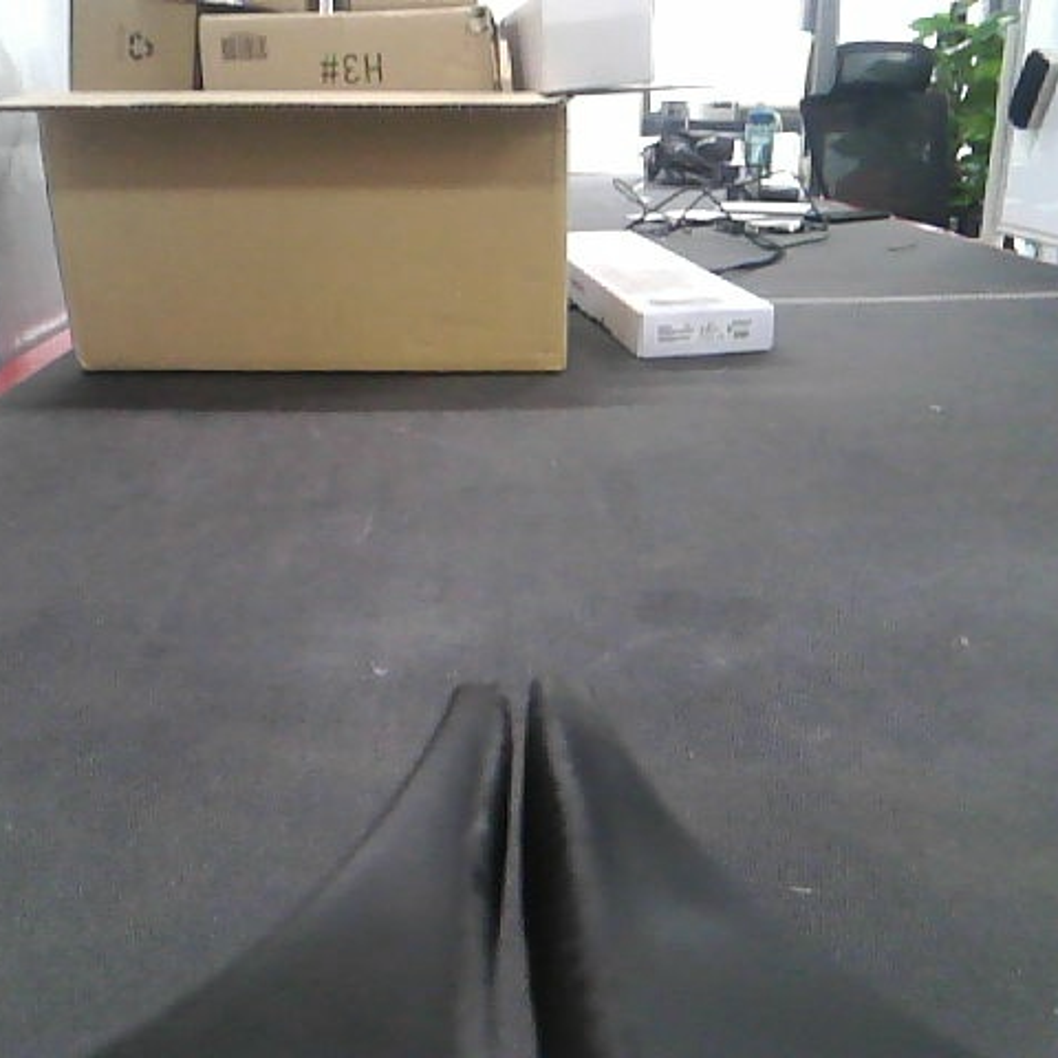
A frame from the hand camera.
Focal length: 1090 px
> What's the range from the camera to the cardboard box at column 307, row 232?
37.3 inches
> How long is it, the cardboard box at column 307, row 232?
17.4 inches
